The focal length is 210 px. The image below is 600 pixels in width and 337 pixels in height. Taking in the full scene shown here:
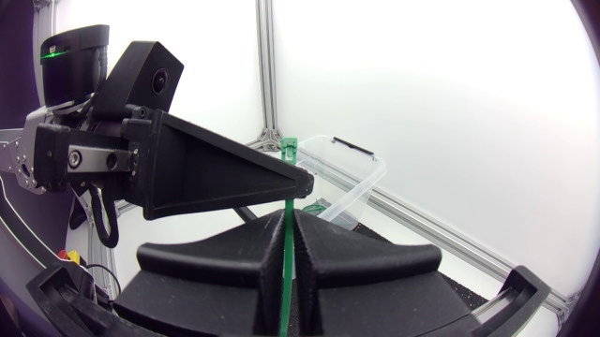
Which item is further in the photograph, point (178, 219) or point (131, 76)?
point (178, 219)

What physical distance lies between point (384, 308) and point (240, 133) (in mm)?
800

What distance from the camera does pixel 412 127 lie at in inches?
17.15

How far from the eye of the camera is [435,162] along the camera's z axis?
0.41 metres

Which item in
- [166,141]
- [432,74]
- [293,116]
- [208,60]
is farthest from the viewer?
[293,116]

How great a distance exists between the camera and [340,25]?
18.43 inches

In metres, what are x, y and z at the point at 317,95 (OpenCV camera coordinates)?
(0.079, -0.190, 0.631)

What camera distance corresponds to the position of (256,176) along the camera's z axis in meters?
0.10

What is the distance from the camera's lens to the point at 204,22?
53.0 cm

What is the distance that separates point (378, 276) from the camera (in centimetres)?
3.6

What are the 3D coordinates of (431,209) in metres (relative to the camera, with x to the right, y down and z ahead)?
(0.359, 0.132, 0.450)

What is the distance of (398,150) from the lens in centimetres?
48.4

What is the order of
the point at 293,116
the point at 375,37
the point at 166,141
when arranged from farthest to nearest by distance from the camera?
1. the point at 293,116
2. the point at 375,37
3. the point at 166,141

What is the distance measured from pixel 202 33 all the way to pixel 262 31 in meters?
0.21

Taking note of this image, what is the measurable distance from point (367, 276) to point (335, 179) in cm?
50.0

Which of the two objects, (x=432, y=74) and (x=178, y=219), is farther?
(x=178, y=219)

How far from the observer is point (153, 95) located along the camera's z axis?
111 millimetres

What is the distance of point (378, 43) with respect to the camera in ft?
1.36

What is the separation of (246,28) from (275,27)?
0.334 feet

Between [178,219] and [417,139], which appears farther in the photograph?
[178,219]

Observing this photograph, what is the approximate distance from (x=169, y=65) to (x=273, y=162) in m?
0.10

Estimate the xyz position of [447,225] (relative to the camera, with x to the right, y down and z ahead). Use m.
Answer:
(0.395, 0.170, 0.414)

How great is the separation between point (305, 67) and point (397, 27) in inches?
12.67
